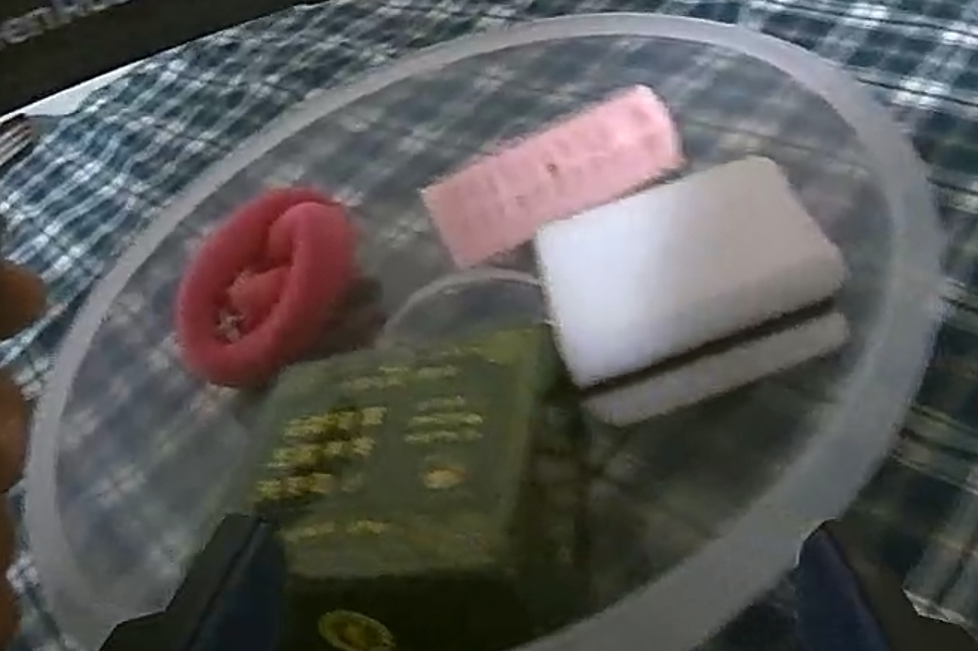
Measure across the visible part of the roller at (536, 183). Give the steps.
Real size ≈ 7.0 cm
Endpoints: (438, 231), (673, 119)
Size in the image = √((673 − 438)² + (231 − 119)²) = 260 px
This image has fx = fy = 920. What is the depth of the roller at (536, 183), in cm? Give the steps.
Depth = focal length × real size ÷ size in the image = 920 × 7.0 ÷ 260 = 24.8 cm
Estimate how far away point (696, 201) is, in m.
0.196
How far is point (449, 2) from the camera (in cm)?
41.0
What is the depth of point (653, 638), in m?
0.125
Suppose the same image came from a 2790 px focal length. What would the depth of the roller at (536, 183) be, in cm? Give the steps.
Depth = focal length × real size ÷ size in the image = 2790 × 7.0 ÷ 260 = 75.1 cm
